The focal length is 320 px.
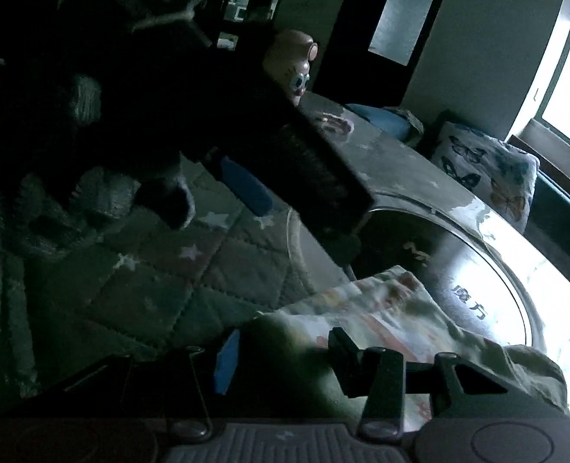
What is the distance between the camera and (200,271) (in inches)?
8.19

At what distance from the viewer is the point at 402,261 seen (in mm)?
296

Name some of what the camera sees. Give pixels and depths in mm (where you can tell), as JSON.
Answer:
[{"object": "fuzzy grey sleeve", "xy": [62, 211]}, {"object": "garment", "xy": [376, 303], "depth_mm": 215}]

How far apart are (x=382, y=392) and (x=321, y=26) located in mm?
2981

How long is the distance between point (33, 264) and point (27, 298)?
2.9 cm

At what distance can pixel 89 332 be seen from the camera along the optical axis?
14.6 cm

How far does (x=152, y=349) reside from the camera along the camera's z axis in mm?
152

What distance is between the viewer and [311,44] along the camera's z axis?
50.7cm

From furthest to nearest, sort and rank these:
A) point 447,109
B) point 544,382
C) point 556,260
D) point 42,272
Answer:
point 447,109
point 556,260
point 544,382
point 42,272

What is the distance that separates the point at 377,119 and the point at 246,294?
57.42 inches

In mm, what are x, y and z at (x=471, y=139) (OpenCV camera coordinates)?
(985, -506, 1470)

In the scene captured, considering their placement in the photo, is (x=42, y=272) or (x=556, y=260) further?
(x=556, y=260)

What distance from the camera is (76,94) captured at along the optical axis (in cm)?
7.6

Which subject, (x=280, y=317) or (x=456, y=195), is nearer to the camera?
(x=280, y=317)

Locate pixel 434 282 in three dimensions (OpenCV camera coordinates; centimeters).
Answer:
(14.2, 4.7, 28.0)

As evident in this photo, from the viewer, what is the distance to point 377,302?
216 mm

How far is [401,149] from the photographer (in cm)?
61.2

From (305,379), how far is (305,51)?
0.537m
